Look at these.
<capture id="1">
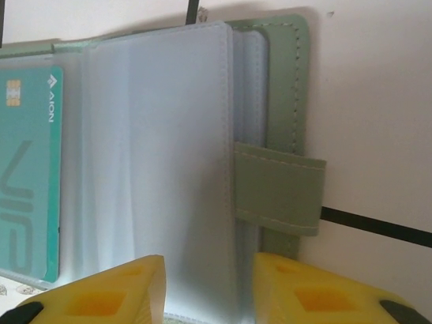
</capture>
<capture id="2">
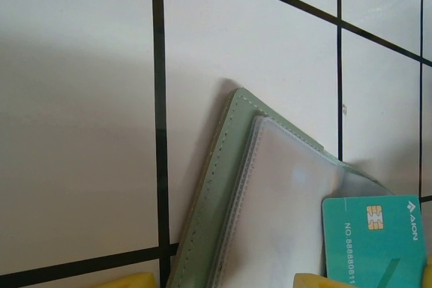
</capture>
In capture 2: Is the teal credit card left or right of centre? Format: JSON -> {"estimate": "right"}
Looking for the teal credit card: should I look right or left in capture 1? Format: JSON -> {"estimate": "left"}
